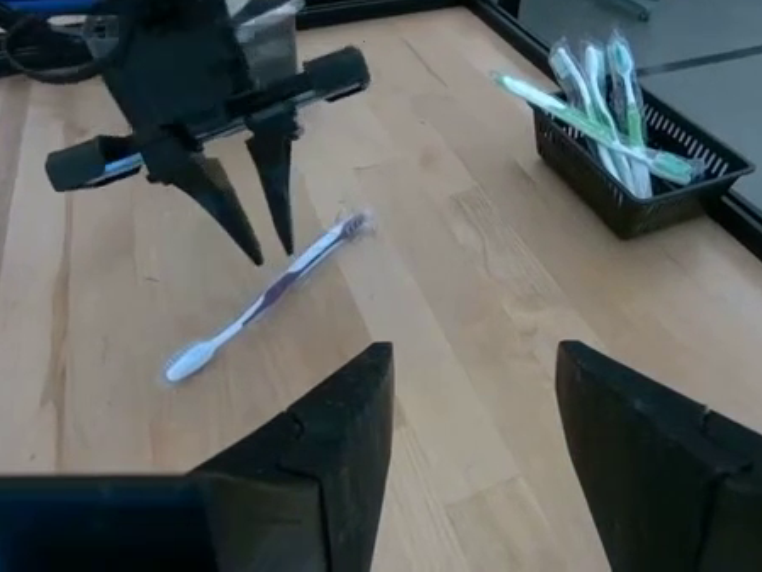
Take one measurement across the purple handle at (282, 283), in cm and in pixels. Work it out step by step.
Real size ≈ 19.0 cm
Edge pixels: (166, 380), (366, 214)
Size in pixels = √((366 - 166)² + (380 - 214)²) = 260 px
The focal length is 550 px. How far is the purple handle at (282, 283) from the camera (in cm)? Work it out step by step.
Depth = focal length × real size / size in pixels = 550 × 19.0 / 260 = 40.2 cm
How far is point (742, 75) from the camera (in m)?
2.45
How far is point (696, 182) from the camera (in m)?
0.42
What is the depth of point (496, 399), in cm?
32.9
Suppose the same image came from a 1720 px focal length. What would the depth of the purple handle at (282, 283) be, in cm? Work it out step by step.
Depth = focal length × real size / size in pixels = 1720 × 19.0 / 260 = 125.7 cm
